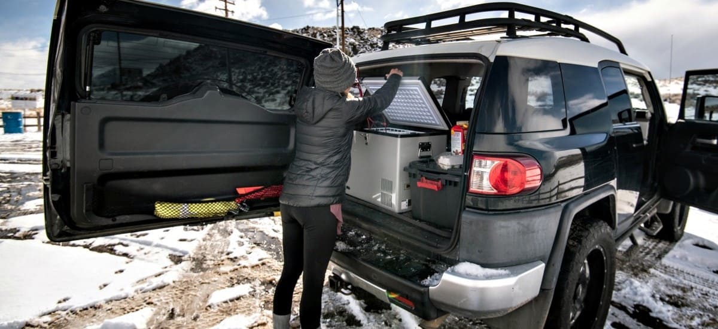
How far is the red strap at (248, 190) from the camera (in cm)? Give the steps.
Edge pixels: (236, 190), (263, 187)
Real size ≈ 19.9 cm
Size in pixels = √((263 - 236)² + (190 - 187)²) = 27 px
Focal length ≈ 380 px
Depth = focal length × real size / size in pixels = 380 × 19.9 / 27 = 280.1 cm
